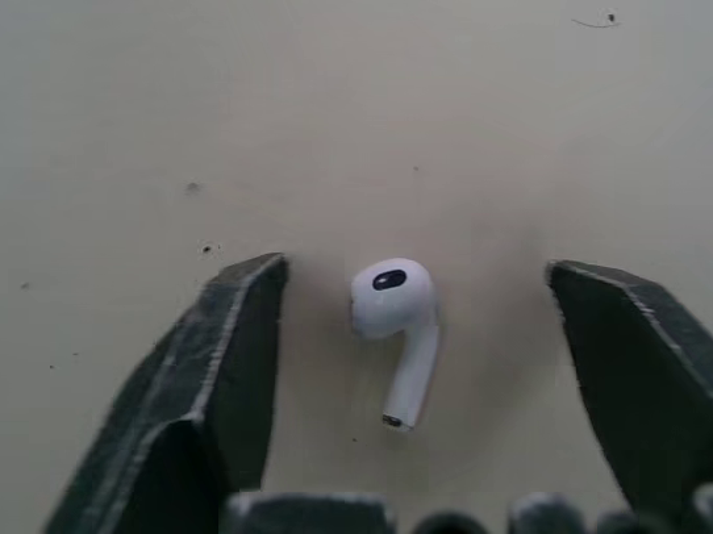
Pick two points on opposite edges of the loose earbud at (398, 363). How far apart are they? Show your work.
True size ≈ 3.4 cm
Edges: (391, 260), (403, 429)
Size in pixels = √((403 − 391)² + (429 − 260)²) = 169 px
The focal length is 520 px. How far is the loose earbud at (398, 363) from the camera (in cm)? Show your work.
Distance from the camera = focal length × true size / size in pixels = 520 × 3.4 / 169 = 10.5 cm
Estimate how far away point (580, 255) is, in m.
0.11
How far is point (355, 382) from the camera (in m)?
0.11
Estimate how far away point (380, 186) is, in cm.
10.9
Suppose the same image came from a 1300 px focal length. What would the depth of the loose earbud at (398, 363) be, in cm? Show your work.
Distance from the camera = focal length × true size / size in pixels = 1300 × 3.4 / 169 = 26.2 cm
